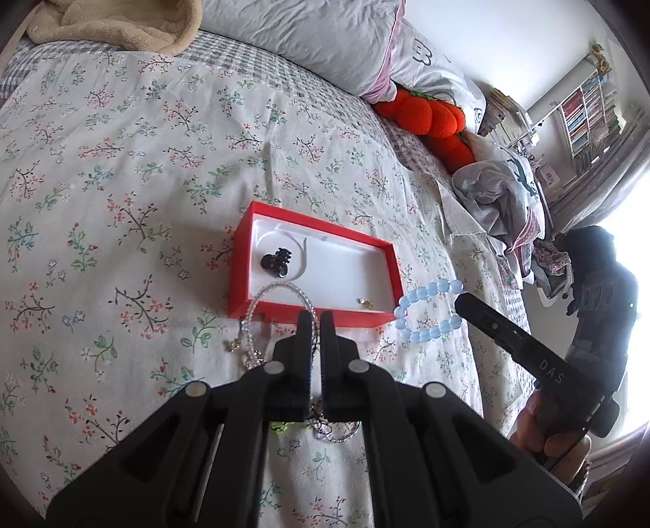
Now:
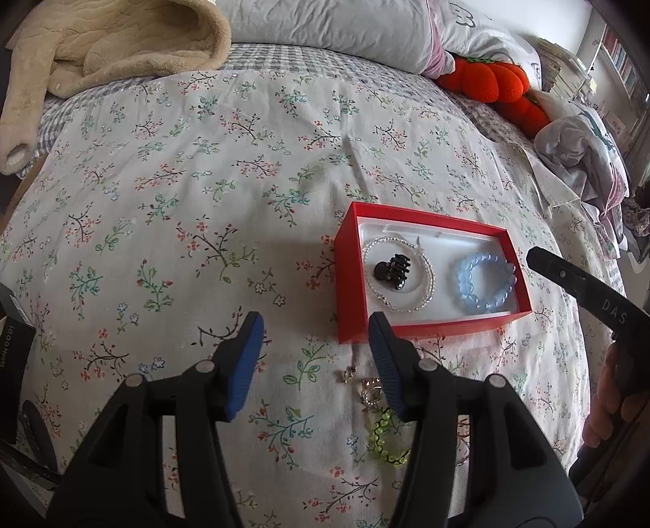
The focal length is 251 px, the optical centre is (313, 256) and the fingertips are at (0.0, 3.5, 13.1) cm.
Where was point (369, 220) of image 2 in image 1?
[265, 218]
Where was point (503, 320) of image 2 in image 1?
[379, 320]
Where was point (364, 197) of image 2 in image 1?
[269, 198]
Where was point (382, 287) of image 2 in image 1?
[266, 274]
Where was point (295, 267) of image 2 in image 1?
[199, 249]
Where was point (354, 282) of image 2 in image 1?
[243, 267]
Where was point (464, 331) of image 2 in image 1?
[342, 323]
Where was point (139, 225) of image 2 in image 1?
[76, 191]
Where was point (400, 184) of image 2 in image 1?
[304, 193]
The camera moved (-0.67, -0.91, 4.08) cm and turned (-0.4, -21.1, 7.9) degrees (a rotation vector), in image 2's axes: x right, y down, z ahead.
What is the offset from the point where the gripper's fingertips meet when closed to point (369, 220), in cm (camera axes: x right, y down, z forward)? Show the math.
Same point in image 1: (265, 218)
Lens distortion: too large to triangulate
Depth: about 18.8 cm
Right of the camera = (x - centre x) * depth / focal length = (369 - 313) * 18.8 / 251 = 4.2 cm
Down from the camera = (y - centre y) * depth / focal length = (220 - 256) * 18.8 / 251 = -2.7 cm
From the fingertips = (right, down, depth) - fingertips = (4.2, -2.7, 18.8) - (0.0, 3.5, 13.1) = (4.2, -6.2, 5.7) cm
Between the fingers? no
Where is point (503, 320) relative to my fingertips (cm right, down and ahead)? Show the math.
Same point in image 1: (379, 320)
Lens distortion: too large to triangulate
Depth: about 17.2 cm
Right of the camera: about 17.1 cm
Down from the camera: about 5.8 cm
From the fingertips = (right, down, depth) - fingertips = (17.1, 5.8, 17.2) - (0.0, 3.5, 13.1) = (17.1, 2.3, 4.1) cm
Between the fingers? no
